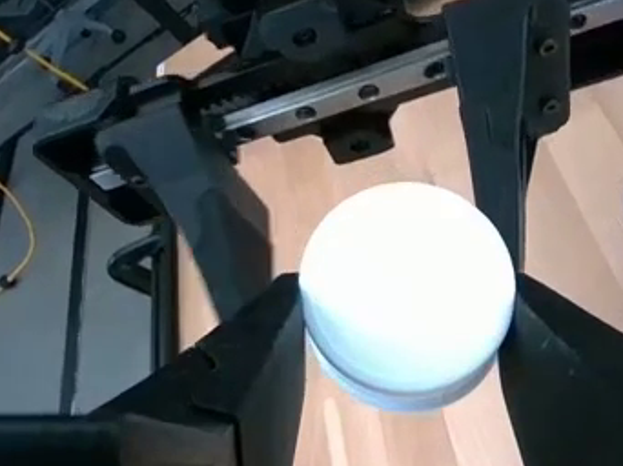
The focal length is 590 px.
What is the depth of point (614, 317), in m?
0.38
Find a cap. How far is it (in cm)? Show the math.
Pixel: (407, 279)
Edge pixels: (408, 182), (408, 410)
Size in pixels = 410 - 182 = 228 px
Actual size ≈ 3.4 cm
Depth = focal length · actual size / size in pixels = 590 · 3.4 / 228 = 8.8 cm
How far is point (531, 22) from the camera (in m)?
0.14
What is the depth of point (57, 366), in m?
2.16
